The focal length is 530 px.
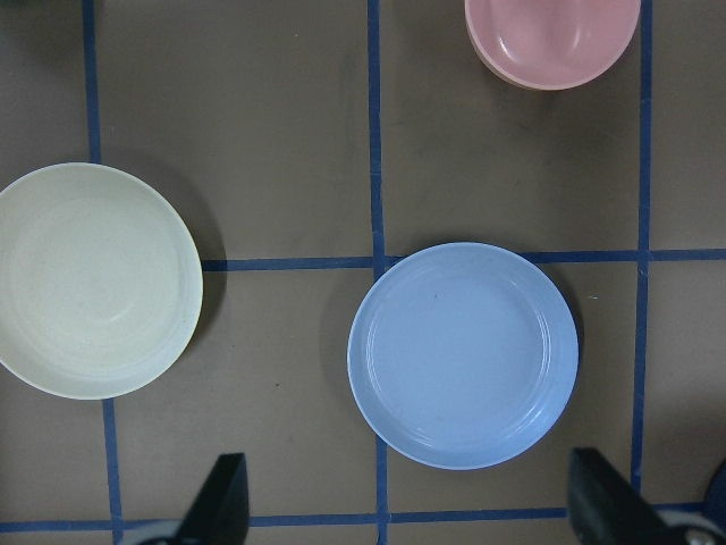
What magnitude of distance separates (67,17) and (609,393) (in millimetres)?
587

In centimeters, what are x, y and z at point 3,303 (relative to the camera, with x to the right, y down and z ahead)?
(-31.5, 2.7, 45.8)

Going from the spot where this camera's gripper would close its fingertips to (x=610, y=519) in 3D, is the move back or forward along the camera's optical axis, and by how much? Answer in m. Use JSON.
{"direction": "back", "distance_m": 0.039}

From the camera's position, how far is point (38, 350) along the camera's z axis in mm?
463

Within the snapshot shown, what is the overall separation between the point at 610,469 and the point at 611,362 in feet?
1.288

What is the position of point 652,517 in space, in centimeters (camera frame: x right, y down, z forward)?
(6.2, 5.3, 11.3)

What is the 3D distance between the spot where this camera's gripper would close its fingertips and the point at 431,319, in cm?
32.0

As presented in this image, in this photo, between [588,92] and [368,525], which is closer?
[588,92]

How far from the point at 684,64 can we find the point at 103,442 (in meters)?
0.622

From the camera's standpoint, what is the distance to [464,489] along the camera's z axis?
49.3cm

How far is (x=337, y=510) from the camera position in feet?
1.615

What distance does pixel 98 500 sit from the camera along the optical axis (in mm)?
487

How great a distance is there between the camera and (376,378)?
1.567ft

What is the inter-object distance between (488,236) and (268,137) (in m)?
0.214

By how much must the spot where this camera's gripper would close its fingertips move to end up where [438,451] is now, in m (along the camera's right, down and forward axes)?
(0.055, 0.105, 0.320)

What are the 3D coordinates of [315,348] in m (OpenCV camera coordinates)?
(-0.045, 0.069, 0.480)

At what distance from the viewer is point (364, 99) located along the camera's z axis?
46.1 cm

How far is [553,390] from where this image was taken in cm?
47.3

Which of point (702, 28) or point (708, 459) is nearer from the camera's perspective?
point (702, 28)

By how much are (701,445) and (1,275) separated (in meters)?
0.653

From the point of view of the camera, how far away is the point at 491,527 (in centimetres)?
49.6

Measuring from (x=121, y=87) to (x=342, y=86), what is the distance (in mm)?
191

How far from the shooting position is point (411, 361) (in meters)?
0.478

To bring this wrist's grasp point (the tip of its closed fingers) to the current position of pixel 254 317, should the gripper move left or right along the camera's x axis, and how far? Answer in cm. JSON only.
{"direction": "left", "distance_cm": 11.1}

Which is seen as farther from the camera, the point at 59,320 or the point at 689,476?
the point at 689,476
